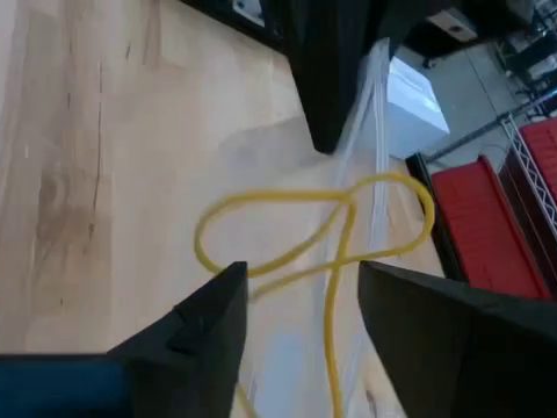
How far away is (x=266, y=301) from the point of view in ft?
1.006

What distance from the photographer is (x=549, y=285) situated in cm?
119.7

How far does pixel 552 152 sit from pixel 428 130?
934mm

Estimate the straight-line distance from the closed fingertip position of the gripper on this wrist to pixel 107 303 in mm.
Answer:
167

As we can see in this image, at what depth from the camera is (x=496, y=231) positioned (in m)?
1.313

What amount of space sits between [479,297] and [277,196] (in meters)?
0.303

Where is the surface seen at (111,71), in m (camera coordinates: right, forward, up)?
(-0.137, 0.302, 0.113)

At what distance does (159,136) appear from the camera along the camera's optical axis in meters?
0.306

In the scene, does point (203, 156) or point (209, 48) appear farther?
point (209, 48)

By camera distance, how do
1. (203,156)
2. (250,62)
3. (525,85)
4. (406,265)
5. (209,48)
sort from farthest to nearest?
(525,85), (406,265), (250,62), (209,48), (203,156)

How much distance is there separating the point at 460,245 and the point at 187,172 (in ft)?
4.192

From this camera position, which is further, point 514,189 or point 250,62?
point 514,189

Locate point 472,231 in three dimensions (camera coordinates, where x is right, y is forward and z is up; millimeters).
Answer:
(689, 1348, -80)

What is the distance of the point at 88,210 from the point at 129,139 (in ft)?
0.230

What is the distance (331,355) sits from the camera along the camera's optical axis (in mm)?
320

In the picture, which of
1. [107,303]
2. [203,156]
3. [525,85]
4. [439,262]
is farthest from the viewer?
[525,85]

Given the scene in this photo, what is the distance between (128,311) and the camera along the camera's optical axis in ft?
0.762

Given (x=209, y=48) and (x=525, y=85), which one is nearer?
(x=209, y=48)

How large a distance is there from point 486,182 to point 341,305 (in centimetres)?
124.7

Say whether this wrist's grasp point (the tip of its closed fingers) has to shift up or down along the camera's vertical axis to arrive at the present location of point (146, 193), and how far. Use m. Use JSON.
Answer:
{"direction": "up", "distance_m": 0.031}

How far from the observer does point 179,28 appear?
1.240 feet

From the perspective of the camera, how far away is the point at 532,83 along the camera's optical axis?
446.2 cm

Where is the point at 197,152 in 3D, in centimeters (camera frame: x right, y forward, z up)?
(-7.1, 32.6, 4.9)

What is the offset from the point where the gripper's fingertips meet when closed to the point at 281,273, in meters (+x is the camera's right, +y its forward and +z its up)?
(-0.005, 0.221, -0.037)

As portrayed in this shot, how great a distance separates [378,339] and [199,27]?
15.65 inches

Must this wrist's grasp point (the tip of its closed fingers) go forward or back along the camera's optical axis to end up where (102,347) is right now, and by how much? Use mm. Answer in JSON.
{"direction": "forward", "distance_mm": 106}

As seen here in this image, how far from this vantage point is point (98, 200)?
250 mm
